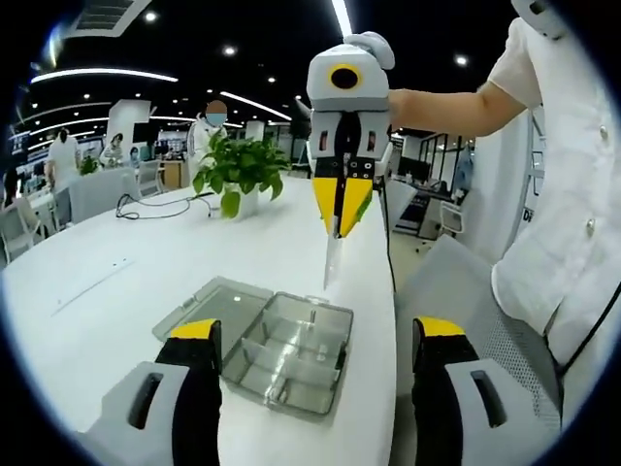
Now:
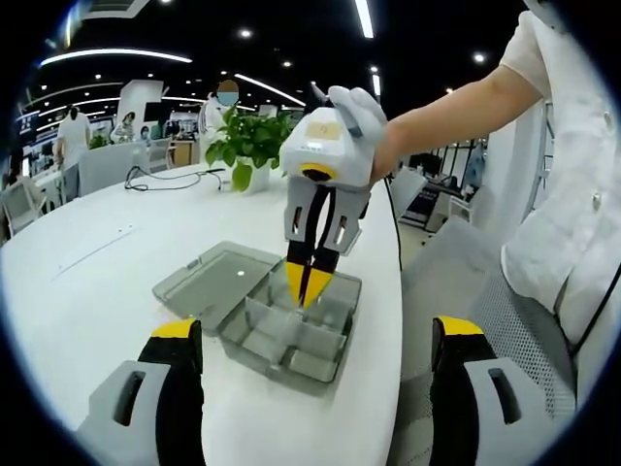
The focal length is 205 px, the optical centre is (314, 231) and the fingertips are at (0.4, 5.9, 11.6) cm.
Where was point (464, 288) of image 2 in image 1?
[456, 307]
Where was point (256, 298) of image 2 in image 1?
[251, 337]
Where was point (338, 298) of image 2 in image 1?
[331, 329]
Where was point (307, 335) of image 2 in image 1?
[303, 367]
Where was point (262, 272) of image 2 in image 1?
[256, 309]
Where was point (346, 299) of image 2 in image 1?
[339, 330]
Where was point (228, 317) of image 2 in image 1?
[226, 358]
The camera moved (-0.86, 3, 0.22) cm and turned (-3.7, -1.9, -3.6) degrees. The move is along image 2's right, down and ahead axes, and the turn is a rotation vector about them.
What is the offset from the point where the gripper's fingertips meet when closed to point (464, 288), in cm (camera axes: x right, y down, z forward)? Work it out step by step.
In image 1: (456, 307)
Lens distortion: too large to triangulate
Depth ≈ 22.0 cm
Right of the camera ≈ 20.7 cm
Down from the camera ≈ 7.9 cm
From the fingertips = (right, down, depth) - fingertips = (20.7, 7.9, 22.0) - (0.4, 5.9, 11.6) = (20.3, 2.0, 10.4) cm
If I closed now, would that point be between the fingertips? no
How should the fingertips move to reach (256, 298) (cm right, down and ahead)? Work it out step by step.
In image 1: (251, 337)
Lens distortion: too large to triangulate
Depth ≈ 23.2 cm
Right of the camera ≈ -7.1 cm
Down from the camera ≈ 8.1 cm
From the fingertips = (right, down, depth) - fingertips = (-7.1, 8.1, 23.2) - (0.4, 5.9, 11.6) = (-7.5, 2.2, 11.6) cm
If I closed now, would that point be between the fingertips? no
